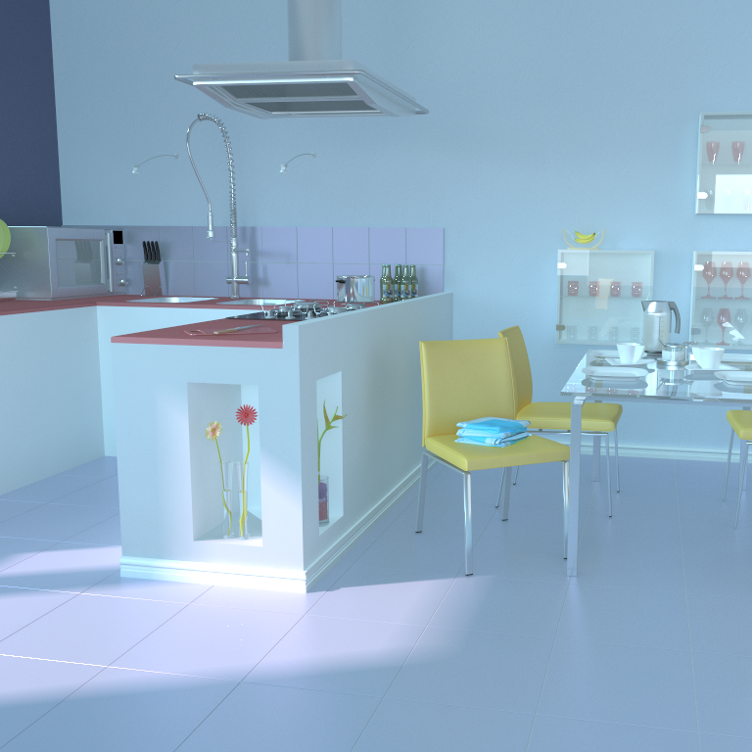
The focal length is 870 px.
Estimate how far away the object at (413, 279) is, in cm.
426.3
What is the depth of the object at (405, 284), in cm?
420.1
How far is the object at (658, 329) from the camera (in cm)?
364.5
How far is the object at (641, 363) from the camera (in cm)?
325.7
